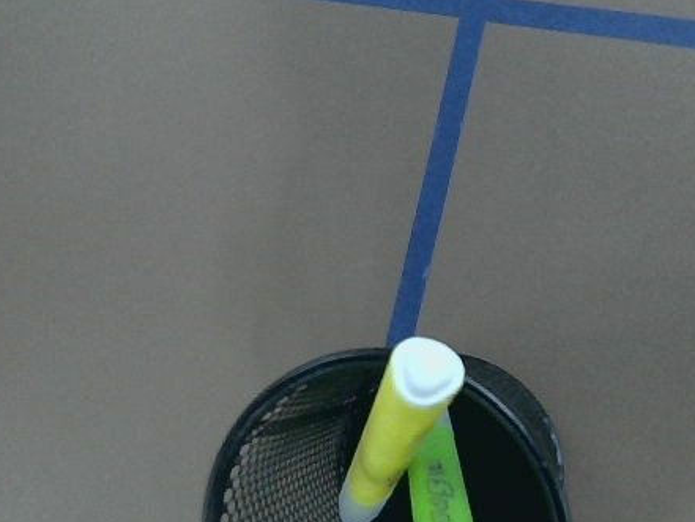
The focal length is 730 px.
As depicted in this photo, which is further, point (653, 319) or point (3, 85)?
point (3, 85)

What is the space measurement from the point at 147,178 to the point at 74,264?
0.047 metres

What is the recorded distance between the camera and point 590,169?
255mm

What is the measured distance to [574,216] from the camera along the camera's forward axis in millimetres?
255

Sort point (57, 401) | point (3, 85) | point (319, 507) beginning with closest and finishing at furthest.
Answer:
point (319, 507) < point (57, 401) < point (3, 85)

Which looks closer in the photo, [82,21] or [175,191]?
[175,191]

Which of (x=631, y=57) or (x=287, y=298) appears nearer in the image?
(x=631, y=57)

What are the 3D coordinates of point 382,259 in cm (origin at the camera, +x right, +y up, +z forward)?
(1.3, 0.1, 27.4)

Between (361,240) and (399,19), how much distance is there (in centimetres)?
8.7

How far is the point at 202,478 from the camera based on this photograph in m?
0.288

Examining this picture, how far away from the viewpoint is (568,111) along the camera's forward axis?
25.9cm

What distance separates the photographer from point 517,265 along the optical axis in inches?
10.20

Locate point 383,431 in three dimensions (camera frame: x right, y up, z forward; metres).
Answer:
(0.008, -0.038, 0.163)

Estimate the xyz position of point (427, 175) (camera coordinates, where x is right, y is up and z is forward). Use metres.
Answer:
(0.030, 0.032, 0.272)

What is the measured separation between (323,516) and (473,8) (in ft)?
0.623

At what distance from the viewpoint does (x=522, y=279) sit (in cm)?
25.8

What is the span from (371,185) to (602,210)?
0.283 feet

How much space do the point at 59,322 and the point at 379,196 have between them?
0.145 meters

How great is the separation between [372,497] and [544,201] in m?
0.123

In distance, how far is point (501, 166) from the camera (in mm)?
264

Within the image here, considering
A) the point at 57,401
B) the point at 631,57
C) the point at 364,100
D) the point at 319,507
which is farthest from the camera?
the point at 57,401

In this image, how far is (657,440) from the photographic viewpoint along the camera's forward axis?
0.786 feet

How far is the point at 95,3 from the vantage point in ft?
1.058
